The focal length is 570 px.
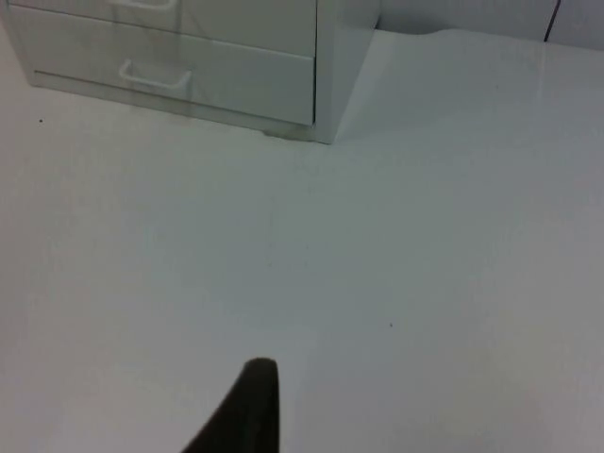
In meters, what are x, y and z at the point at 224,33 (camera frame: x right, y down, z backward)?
(-0.069, -0.188, -0.520)

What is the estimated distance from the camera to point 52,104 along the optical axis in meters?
0.625

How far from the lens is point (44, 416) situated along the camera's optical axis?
0.402m

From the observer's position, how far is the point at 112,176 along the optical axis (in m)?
0.554

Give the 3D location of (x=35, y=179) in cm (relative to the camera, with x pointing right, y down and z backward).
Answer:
(-25.2, -6.0, -55.1)

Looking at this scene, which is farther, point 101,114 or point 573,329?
point 101,114

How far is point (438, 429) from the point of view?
0.396 metres

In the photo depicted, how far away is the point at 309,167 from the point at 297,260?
11.5 centimetres

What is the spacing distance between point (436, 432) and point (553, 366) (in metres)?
0.106

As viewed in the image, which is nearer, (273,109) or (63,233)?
(63,233)

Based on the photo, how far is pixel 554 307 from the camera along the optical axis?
0.461 meters

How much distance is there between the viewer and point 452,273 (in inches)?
18.96

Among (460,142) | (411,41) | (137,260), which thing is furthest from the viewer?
(411,41)

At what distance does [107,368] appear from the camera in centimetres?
42.5

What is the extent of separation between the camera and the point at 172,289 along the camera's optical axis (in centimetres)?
47.0

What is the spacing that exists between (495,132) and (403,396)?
0.318 metres

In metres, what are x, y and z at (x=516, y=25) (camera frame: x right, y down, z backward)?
(0.261, -0.265, -0.704)

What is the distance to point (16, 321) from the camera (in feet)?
1.479

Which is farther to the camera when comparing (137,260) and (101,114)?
(101,114)

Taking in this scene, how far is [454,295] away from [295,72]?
24.6cm

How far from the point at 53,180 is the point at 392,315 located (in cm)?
34.2

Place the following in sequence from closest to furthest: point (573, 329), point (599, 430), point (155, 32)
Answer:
1. point (599, 430)
2. point (573, 329)
3. point (155, 32)

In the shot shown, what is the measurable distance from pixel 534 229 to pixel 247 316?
0.265 m
